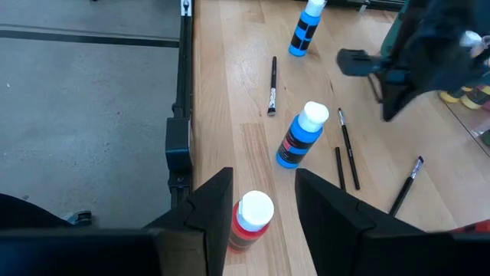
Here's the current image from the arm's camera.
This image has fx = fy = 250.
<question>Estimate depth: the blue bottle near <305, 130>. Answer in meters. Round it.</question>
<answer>0.27 meters.</answer>
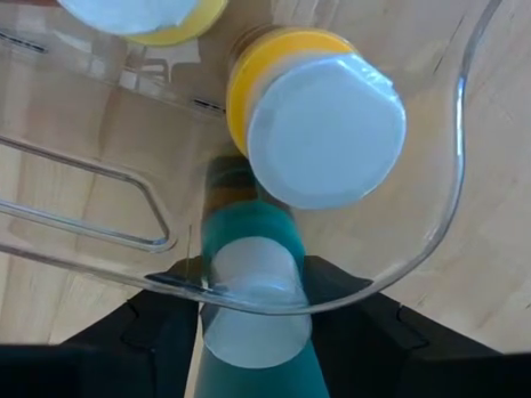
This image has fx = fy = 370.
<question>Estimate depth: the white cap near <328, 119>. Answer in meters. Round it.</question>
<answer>0.06 meters.</answer>
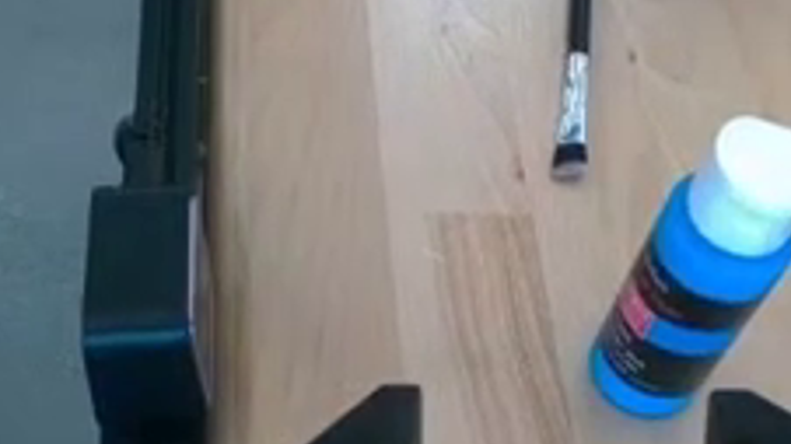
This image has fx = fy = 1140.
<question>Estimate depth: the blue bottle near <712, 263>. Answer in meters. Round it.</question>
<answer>0.27 meters.</answer>
